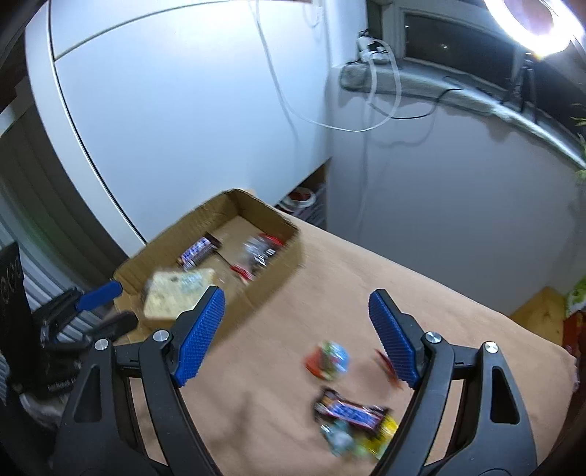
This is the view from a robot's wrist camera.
**Out of the surface at (152, 187) and the surface at (150, 342), which one is the farther away?**
The surface at (152, 187).

**Tell me the distance from the viewpoint to the surface at (111, 267). I need it in cm.**
38.2 centimetres.

**Is the tabletop at (293, 293) in front of the surface at (211, 179), as seen from the camera? (Y/N)**
Y.

**Camera distance of the surface at (409, 164)? I need it in cm.**
58.5 centimetres.

**distance from camera to the surface at (183, 149)? I need it in cm.**
33.0 centimetres.

